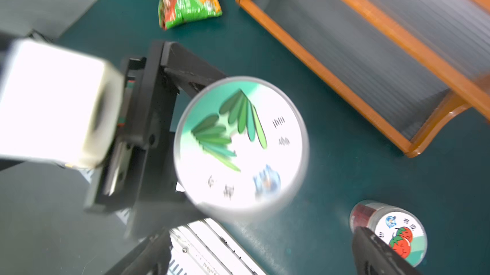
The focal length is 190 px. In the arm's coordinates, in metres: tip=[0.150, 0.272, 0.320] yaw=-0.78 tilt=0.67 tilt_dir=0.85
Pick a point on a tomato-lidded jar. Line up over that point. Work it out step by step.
Tomato-lidded jar: pixel (399, 233)
Going straight down, the gripper lands at: (266, 191)
Offset right in the picture ≈ 0.206 m
Offset up in the picture ≈ -0.050 m
Picture right, in the arm's axes = (cos(yaw), sin(yaw)) = (cos(-0.78), sin(-0.78)) = (0.711, -0.703)
Picture up, in the arm's axes = (-sin(yaw), cos(yaw)) = (0.703, 0.711)
Move = offset right × picture right + offset up × picture up = 0.206 × (0.711, -0.703) + (-0.050) × (0.703, 0.711) = (0.111, -0.180) m
New position = tip + move = (0.150, 0.272) + (0.111, -0.180) = (0.261, 0.092) m
Distance to move = √(0.111² + (-0.180)²) = 0.211 m
Lined up before moving (within 0.02 m)? 0.211 ≥ 0.02, so no
